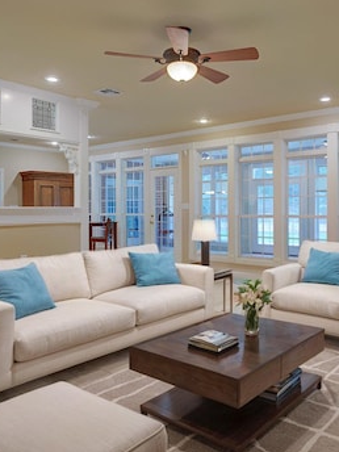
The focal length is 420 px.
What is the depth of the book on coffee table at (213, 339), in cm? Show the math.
Opposite edges: (192, 335), (235, 346)
Real span ≈ 26.7 cm
Span in pixels = sqrt((235 - 192)^2 + (346 - 335)^2) = 44 px
Distance from the camera = focal length * real span / span in pixels = 420 * 26.7 / 44 = 254.9 cm
